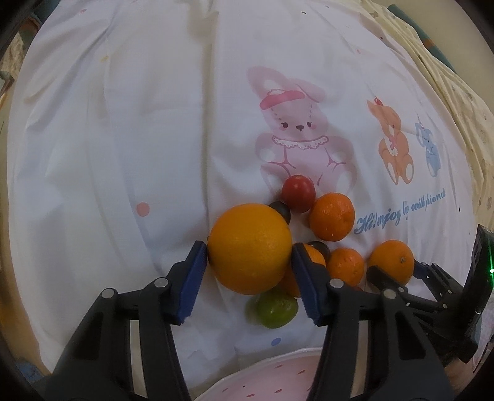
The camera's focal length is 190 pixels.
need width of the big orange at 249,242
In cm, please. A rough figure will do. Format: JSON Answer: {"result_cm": 5}
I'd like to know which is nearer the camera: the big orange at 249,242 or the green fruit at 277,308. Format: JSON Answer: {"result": "big orange"}
